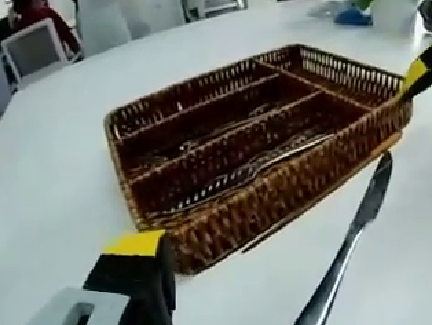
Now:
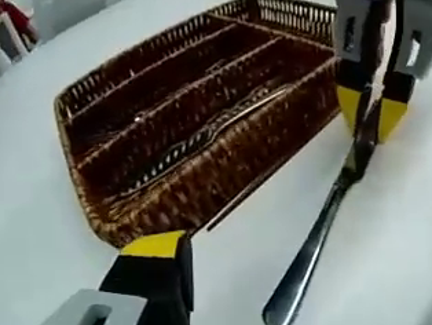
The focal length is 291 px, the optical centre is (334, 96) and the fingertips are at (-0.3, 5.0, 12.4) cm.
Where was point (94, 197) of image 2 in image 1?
[141, 210]
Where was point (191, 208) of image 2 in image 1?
[232, 232]
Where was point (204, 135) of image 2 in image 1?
[245, 171]
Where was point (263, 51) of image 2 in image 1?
[304, 103]
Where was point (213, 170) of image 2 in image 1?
[255, 202]
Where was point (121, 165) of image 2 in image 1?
[168, 187]
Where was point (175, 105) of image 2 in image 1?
[222, 142]
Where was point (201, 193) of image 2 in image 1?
[242, 220]
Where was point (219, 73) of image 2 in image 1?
[263, 119]
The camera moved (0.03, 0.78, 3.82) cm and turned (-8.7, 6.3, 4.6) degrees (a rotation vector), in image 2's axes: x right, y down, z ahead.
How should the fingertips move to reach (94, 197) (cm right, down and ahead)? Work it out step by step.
In image 1: (141, 210)
Lens distortion: too large to triangulate
Estimated depth ≈ 16.0 cm
Right of the camera ≈ -18.9 cm
Down from the camera ≈ 8.0 cm
From the fingertips = (right, down, depth) - fingertips = (-18.9, 8.0, 16.0) - (-0.3, 5.0, 12.4) = (-18.6, 3.0, 3.6) cm
Between the fingers? no
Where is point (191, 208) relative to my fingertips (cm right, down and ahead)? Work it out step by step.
In image 1: (232, 232)
Lens distortion: too large to triangulate
Estimated depth ≈ 16.9 cm
Right of the camera ≈ -9.6 cm
Down from the camera ≈ 7.6 cm
From the fingertips = (right, down, depth) - fingertips = (-9.6, 7.6, 16.9) - (-0.3, 5.0, 12.4) = (-9.3, 2.6, 4.5) cm
Between the fingers? no
